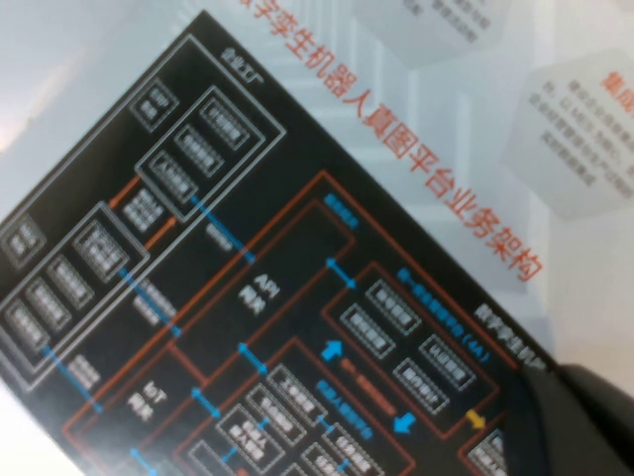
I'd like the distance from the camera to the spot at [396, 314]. Depth: 12.7 centimeters.
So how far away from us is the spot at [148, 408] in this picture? Close to 13.5 centimeters.
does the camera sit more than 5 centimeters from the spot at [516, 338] yep
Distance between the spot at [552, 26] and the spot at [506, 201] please It comes to 4.0 centimeters.
